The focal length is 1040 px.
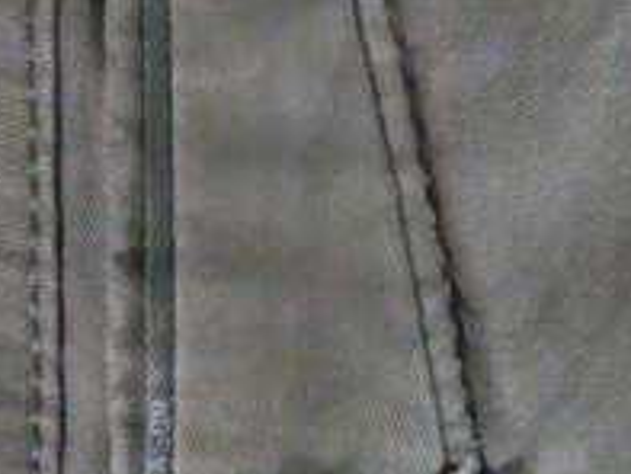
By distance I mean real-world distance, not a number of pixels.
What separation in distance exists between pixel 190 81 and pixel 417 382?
38mm

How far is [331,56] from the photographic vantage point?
10.4 centimetres

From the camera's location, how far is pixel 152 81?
10.3cm

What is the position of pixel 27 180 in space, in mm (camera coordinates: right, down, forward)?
(-29, -6, 105)

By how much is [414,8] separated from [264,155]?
0.021m

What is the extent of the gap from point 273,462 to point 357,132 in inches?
1.37

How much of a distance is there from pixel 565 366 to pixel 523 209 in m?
0.017

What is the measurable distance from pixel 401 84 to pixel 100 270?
0.036m

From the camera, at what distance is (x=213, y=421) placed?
10.7 centimetres

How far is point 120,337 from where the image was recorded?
10.6 cm

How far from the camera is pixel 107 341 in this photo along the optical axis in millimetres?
107

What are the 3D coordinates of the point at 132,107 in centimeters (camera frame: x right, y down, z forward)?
(-1.8, -1.3, 10.3)

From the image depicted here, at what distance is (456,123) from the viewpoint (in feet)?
0.344

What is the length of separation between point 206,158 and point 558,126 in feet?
0.118

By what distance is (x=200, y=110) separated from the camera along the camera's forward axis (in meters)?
0.103

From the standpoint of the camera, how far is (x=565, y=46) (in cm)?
10.5

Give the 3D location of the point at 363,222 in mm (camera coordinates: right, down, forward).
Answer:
(5, -2, 106)

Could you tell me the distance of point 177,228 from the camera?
4.12 inches
